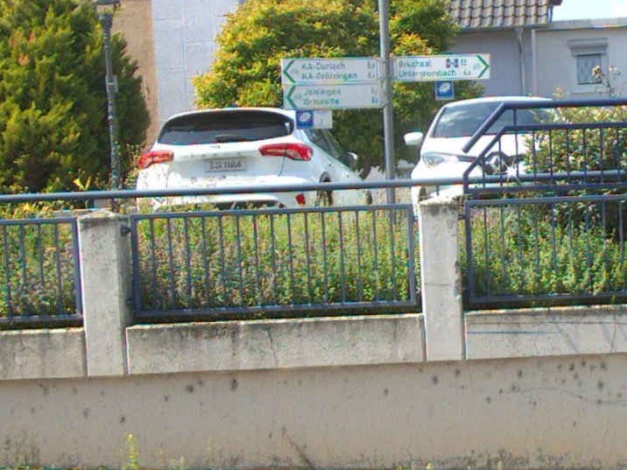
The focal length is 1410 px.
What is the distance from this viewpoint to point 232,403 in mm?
10973

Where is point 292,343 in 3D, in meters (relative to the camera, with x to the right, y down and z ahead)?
(-0.16, 0.78, 10.83)

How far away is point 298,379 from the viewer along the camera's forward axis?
35.9 ft

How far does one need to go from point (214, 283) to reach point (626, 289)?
319 cm

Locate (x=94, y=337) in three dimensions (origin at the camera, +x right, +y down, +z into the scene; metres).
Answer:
(-1.63, 0.74, 10.97)

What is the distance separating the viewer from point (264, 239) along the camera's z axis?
11862 mm

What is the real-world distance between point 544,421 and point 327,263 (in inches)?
80.3

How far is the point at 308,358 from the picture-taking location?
35.5 feet

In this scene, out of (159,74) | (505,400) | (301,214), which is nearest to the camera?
(505,400)

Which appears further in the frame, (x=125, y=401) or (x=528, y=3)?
(x=528, y=3)

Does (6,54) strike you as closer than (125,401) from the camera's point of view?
No

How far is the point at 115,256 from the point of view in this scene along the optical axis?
10988 mm

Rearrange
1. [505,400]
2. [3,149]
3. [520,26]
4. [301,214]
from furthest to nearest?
[520,26] > [3,149] > [301,214] > [505,400]

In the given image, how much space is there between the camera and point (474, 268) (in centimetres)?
1083

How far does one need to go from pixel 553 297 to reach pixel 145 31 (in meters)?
22.6

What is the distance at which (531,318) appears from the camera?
10.6 meters

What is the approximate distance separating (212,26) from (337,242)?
2029cm

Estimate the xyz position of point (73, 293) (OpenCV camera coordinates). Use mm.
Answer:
(-1829, 440, 11279)

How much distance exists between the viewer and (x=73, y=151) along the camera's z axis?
2692 cm

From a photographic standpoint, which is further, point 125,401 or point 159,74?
point 159,74

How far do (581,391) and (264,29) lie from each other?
610 inches

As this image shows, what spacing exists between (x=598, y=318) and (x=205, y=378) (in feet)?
9.96

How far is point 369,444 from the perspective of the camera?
35.6 ft
